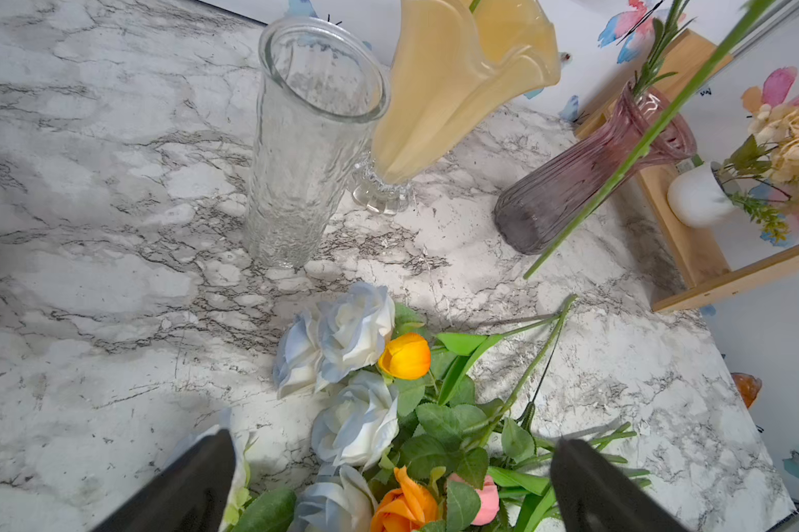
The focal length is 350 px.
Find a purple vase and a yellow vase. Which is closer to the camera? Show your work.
Purple vase: at (542, 202), depth ≈ 42.2 cm
Yellow vase: at (470, 59), depth ≈ 22.7 cm
Depths: 22.7 < 42.2
Answer: yellow vase
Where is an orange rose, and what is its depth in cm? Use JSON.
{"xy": [409, 507], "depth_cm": 21.5}
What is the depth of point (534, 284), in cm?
48.5
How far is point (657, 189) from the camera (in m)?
0.585
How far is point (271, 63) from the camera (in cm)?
18.6
